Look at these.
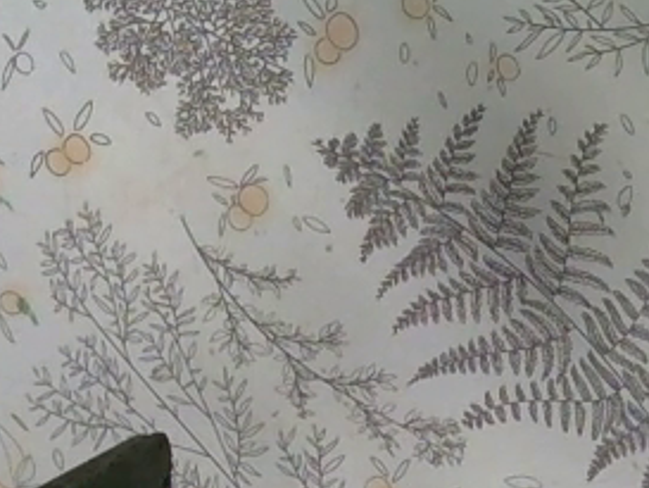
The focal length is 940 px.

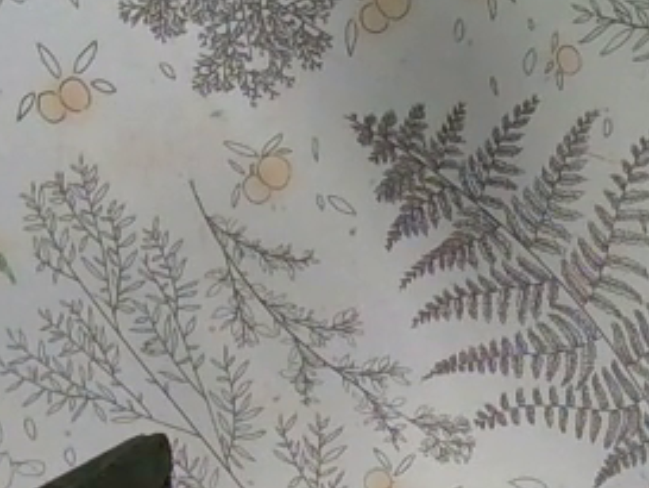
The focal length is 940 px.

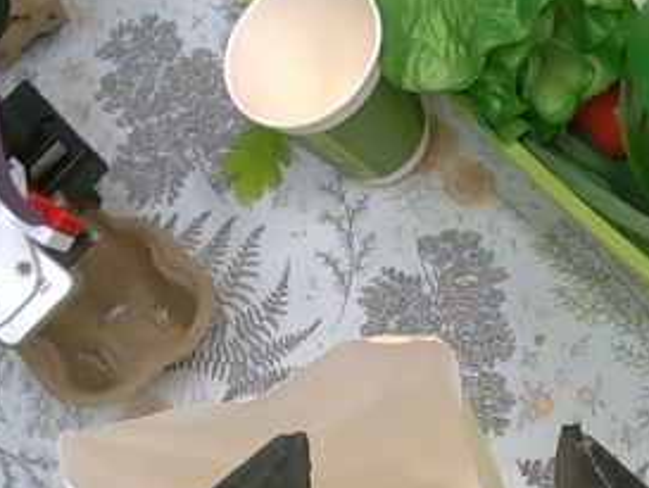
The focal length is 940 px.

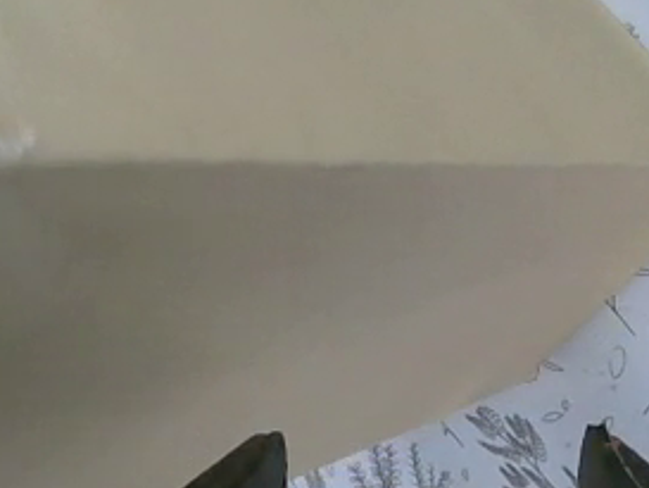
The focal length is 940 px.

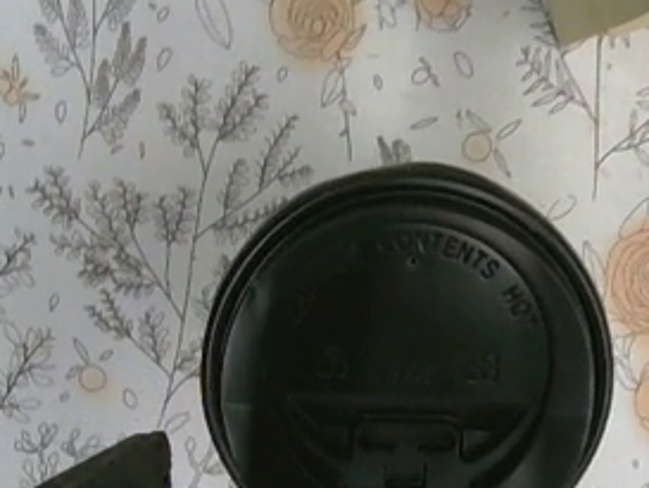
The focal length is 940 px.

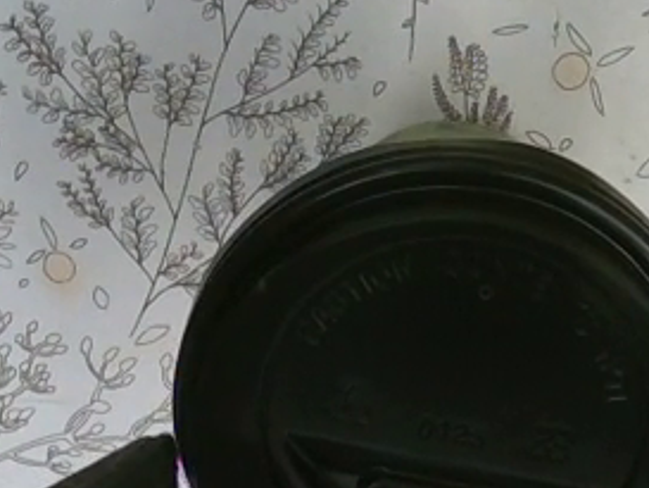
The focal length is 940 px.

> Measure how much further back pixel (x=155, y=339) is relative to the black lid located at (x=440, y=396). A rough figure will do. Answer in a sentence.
Depth difference is 135 millimeters.
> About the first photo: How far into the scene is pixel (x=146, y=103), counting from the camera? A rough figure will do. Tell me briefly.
Estimated at 315 millimeters.
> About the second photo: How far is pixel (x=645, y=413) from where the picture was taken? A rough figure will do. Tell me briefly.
285 millimeters, roughly.
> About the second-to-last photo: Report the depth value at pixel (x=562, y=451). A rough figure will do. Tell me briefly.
About 188 millimeters.
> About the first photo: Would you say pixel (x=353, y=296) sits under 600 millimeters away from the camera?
yes
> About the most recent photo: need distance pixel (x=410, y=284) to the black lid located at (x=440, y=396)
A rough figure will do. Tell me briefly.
Best guess: 18 millimeters.
